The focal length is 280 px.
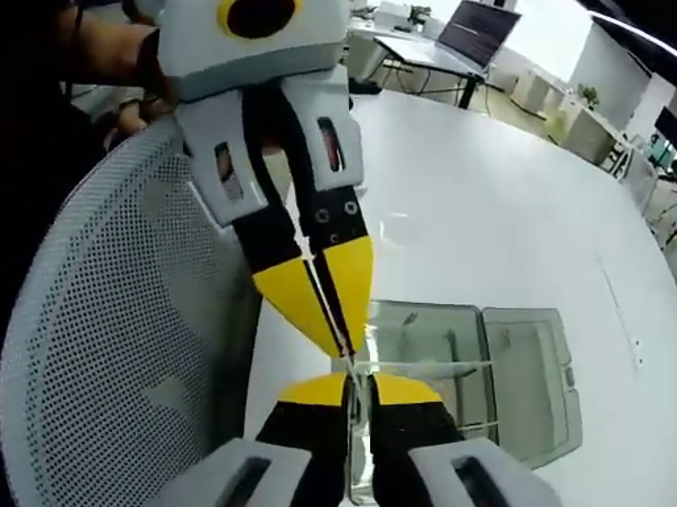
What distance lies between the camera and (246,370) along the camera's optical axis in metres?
0.234

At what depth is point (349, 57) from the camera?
212.0 cm

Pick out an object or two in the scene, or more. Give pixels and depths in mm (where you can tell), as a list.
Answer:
- white table [499,227]: 368 mm
- laptop [476,30]: 583 mm
- thin transparent divider [360,436]
- clear dual guide fixture [486,362]

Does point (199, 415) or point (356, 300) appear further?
point (199, 415)

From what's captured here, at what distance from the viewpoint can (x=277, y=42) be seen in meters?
0.080

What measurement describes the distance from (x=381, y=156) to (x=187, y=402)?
0.425 metres

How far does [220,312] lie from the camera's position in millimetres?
237

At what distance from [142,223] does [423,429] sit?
0.687ft

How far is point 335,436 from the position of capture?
64 mm

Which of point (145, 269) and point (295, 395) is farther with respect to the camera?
point (145, 269)

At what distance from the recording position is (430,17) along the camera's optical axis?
1.868 m

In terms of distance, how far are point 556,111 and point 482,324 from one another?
4424 millimetres

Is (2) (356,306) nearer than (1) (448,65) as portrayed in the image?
Yes

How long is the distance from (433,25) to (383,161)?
8.703ft

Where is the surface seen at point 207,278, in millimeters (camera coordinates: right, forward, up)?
(-115, 224, -22)

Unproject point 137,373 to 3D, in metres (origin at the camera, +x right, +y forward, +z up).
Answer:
(-0.144, 0.147, -0.086)

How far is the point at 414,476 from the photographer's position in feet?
0.151

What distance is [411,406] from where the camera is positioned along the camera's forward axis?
77 millimetres
